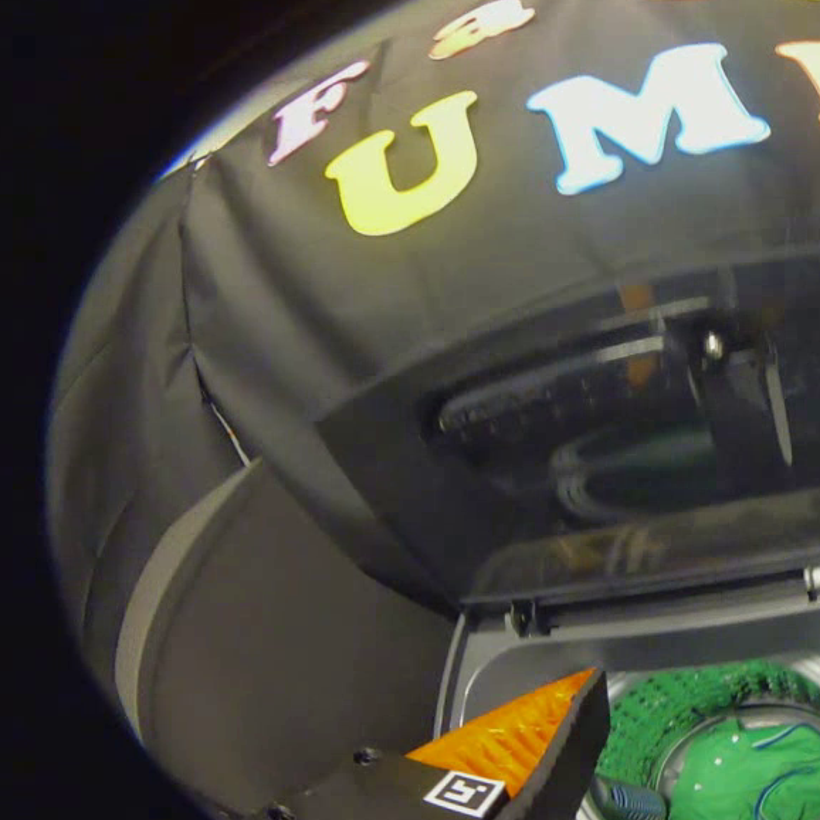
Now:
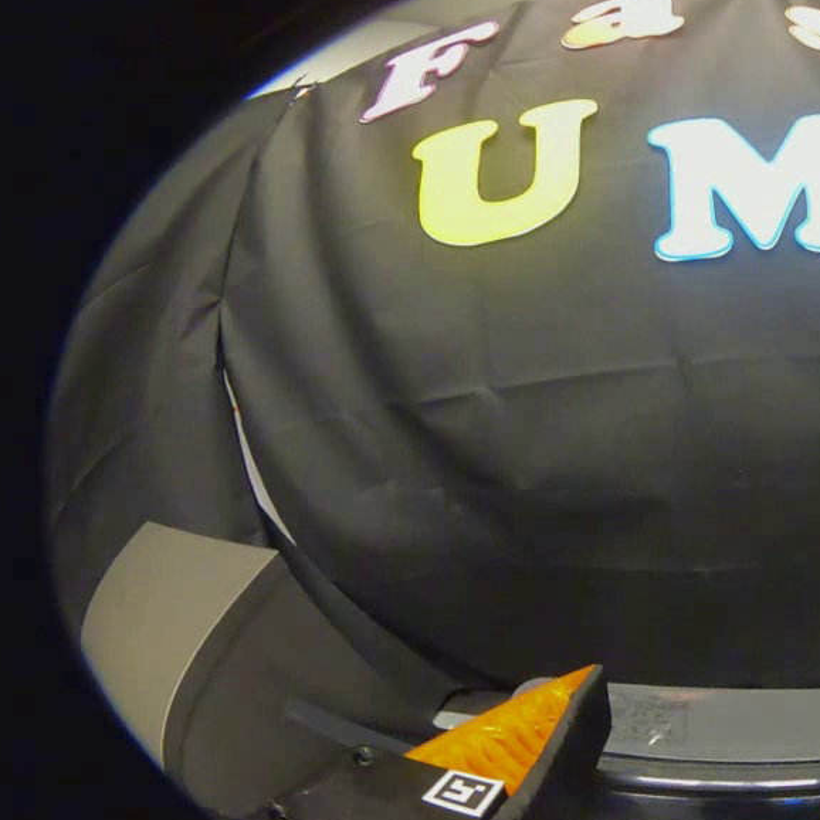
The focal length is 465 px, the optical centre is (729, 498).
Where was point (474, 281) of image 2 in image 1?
[409, 257]
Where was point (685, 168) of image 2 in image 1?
[566, 119]
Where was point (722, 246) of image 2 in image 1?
[615, 170]
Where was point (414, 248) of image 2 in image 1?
[350, 247]
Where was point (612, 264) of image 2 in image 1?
[523, 209]
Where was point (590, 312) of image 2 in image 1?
[515, 253]
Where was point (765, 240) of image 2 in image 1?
[651, 156]
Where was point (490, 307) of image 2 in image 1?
[428, 274]
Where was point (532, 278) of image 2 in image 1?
[458, 240]
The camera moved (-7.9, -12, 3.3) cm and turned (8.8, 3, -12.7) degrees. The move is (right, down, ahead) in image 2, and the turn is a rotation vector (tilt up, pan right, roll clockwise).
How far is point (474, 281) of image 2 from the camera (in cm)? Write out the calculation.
Match in image 1: (409, 257)
Lens distortion: too large to triangulate
Depth ≈ 59.1 cm
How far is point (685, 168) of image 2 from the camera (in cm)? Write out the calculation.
Match in image 1: (566, 119)
Lens distortion: too large to triangulate
Depth ≈ 54.2 cm
